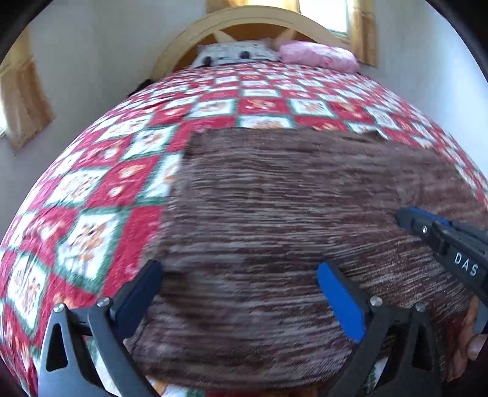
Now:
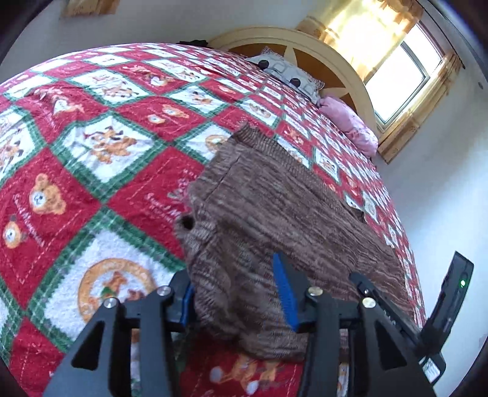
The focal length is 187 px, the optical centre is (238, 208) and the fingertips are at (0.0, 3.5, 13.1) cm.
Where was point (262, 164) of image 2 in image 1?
[221, 163]
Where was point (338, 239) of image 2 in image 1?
[357, 184]
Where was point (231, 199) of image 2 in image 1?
[187, 232]
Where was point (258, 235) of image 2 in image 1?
[229, 258]
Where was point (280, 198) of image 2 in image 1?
[254, 187]
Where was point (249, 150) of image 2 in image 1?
[201, 158]
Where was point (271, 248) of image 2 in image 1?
[255, 263]
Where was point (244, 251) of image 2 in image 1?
[221, 283]
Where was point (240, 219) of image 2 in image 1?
[198, 255]
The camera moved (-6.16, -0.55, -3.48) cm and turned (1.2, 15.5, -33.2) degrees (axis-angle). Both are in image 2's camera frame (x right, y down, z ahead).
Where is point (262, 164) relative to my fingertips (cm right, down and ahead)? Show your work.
Match in image 1: (221, 163)
Lens distortion: small
With the camera's turn undone = (221, 163) rotated by (-1.2, -15.5, 33.2) degrees = (199, 148)
Parallax in x = 199 - 262 = -63 px
Pixels from centre = 199 - 238 = -39 px
Depth = (focal length * move right - pixels from centre * move ahead) / parallax = (187 * (-6.16) - (-39) * (-3.48)) / (-63) = (-1151.92 - 135.72) / (-63) = -1287.64 / (-63) = 20.4 cm
Right of the camera = (x - centre x) * depth / focal length = (262 - 238) * 20.4 / 187 = 2.6 cm
Down from the camera = (y - centre y) * depth / focal length = (164 - 208) * 20.4 / 187 = -4.8 cm
Offset = (right, down, depth) - fingertips = (2.6, -4.8, 20.4) - (0.0, 3.5, 13.1) = (2.6, -8.3, 7.3) cm
Between the fingers? no
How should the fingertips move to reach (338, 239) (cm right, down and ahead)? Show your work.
Match in image 1: (357, 184)
Lens distortion: noticeable, but triangulation still works here
With the camera's turn undone = (357, 184) rotated by (-1.2, -15.5, 33.2) degrees = (291, 238)
Parallax in x = 291 - 338 = -47 px
Pixels from centre = 291 - 238 = 53 px
Depth = (focal length * move right - pixels from centre * move ahead) / parallax = (187 * (-6.16) - 53 * (-3.48)) / (-47) = (-1151.92 - (-184.44)) / (-47) = -967.48 / (-47) = 20.6 cm
Right of the camera ≈ 12.4 cm
Down from the camera ≈ 3.8 cm
Offset = (right, down, depth) - fingertips = (12.4, 3.8, 20.6) - (0.0, 3.5, 13.1) = (12.4, 0.3, 7.5) cm
Between the fingers? no
